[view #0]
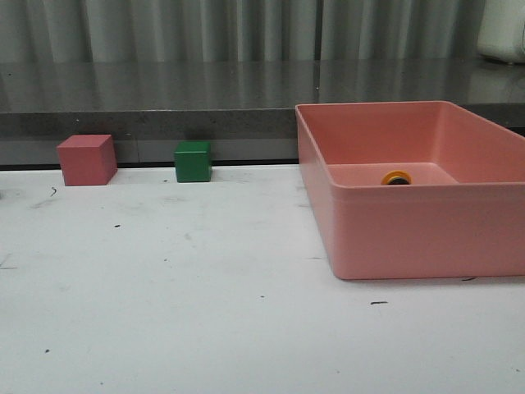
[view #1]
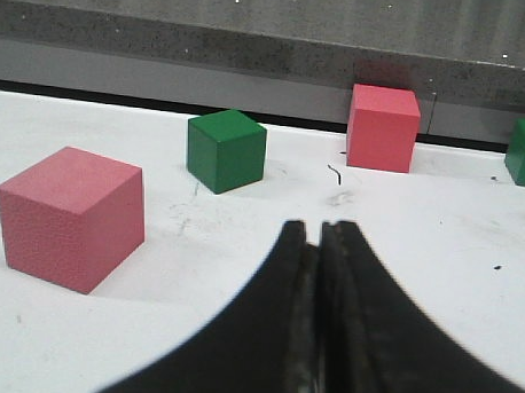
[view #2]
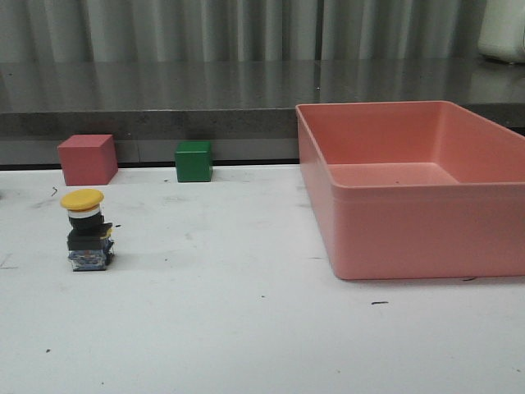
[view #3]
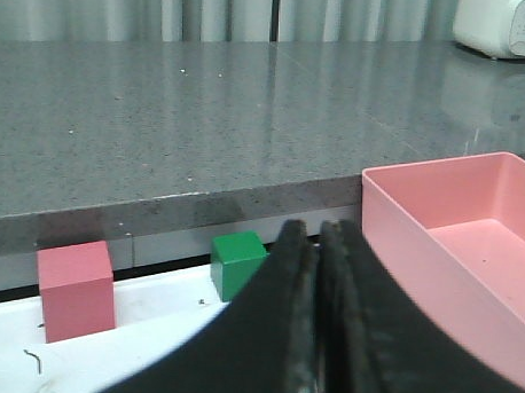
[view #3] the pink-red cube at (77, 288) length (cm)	8.3
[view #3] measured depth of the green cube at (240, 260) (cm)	56.7
